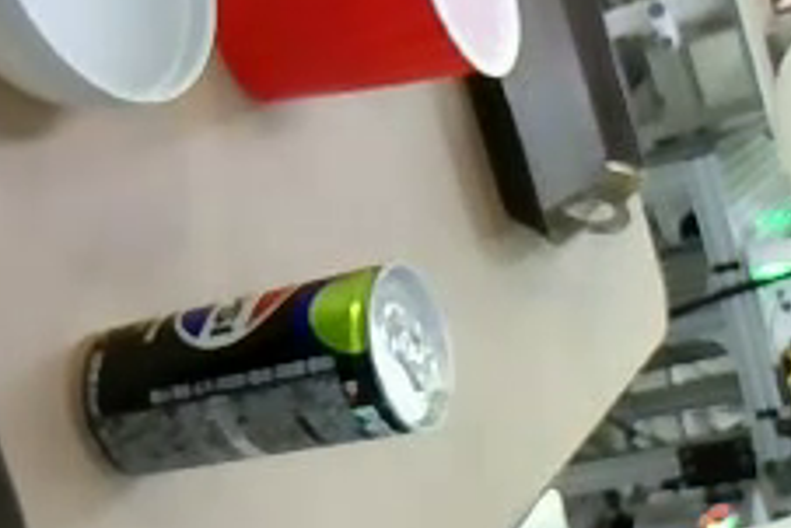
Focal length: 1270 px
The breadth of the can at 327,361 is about 2.0in.
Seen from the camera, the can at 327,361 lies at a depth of 14.8in.
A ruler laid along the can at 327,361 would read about 4.9in.
